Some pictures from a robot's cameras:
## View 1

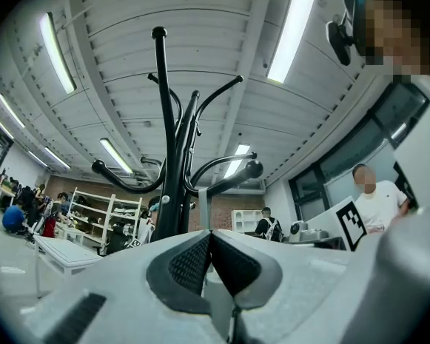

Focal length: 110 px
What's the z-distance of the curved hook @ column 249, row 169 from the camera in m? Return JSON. {"estimate_m": 0.13}
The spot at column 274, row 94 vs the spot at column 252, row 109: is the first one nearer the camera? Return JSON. {"estimate": true}
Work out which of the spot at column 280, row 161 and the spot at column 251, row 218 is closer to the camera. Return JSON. {"estimate": "spot at column 280, row 161"}
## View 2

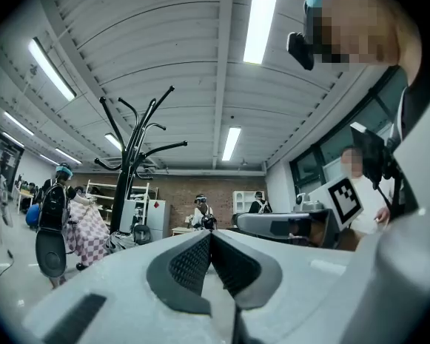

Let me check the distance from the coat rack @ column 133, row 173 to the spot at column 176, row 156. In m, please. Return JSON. {"estimate_m": 3.19}
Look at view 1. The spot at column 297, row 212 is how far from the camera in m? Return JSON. {"estimate_m": 2.57}
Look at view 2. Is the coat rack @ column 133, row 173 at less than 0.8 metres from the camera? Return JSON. {"estimate": true}
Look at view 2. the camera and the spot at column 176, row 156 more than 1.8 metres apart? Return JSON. {"estimate": true}
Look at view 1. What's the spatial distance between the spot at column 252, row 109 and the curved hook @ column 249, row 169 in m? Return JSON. {"estimate_m": 1.81}
